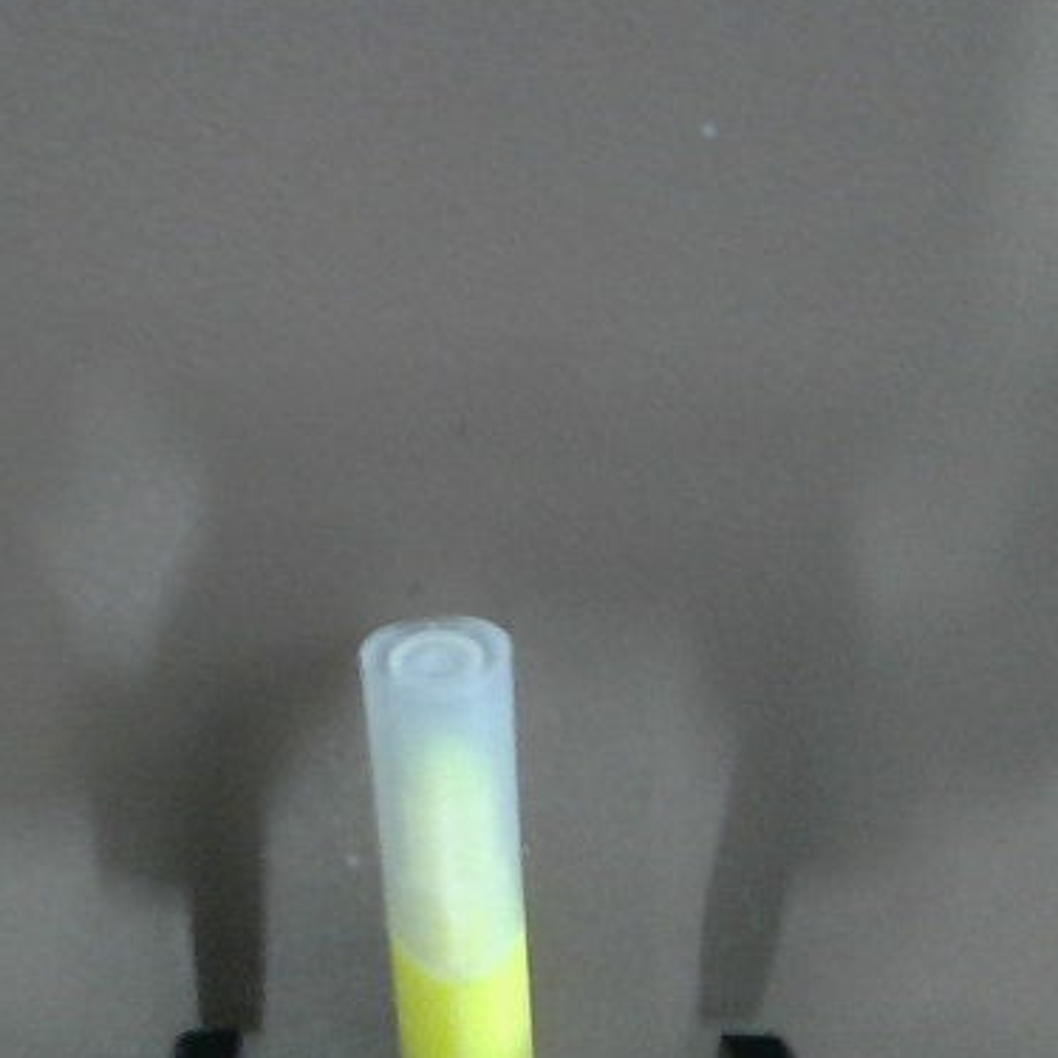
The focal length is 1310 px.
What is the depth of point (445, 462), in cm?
13.8
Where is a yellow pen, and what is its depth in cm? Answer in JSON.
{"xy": [434, 674], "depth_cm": 13.6}
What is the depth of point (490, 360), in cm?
13.4
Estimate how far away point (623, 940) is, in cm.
15.9
